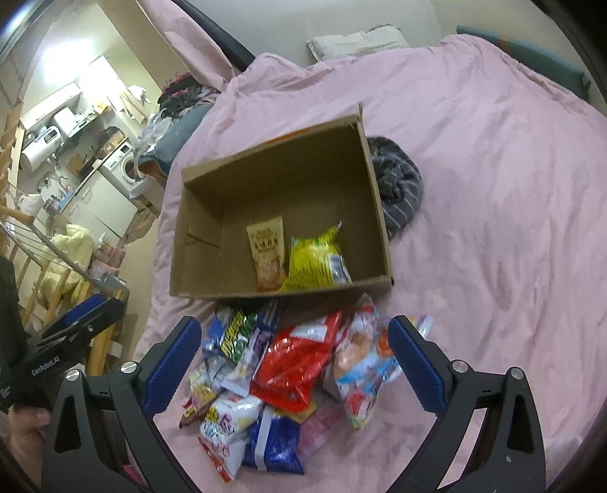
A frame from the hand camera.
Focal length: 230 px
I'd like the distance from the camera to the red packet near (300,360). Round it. approximately 19 cm
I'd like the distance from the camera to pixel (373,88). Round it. approximately 57 cm
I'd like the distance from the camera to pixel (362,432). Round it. approximately 17 cm
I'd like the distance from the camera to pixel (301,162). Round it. approximately 30 cm
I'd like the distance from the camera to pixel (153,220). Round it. approximately 198 cm
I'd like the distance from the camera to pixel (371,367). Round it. approximately 17 cm
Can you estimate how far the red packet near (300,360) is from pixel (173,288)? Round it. approximately 20 cm
